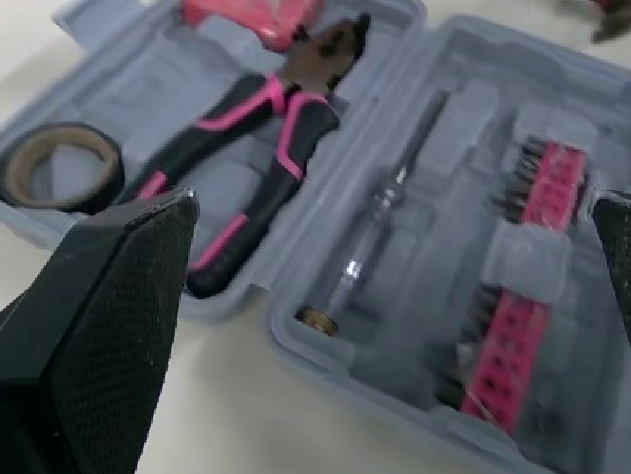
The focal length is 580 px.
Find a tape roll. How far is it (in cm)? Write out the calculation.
Location: (36, 147)
Edge pixels: (5, 160), (122, 172)
Size in pixels = √((122 − 5)² + (172 − 160)²) = 118 px
Real size ≈ 4.5 cm
Depth = focal length × real size / size in pixels = 580 × 4.5 / 118 = 22.1 cm
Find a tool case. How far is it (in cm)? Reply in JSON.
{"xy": [153, 71], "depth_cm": 26.3}
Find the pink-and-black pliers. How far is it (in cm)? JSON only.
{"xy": [293, 93], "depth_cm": 25.8}
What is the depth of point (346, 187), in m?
0.222
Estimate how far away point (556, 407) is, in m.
0.185
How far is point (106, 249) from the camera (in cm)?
6.9
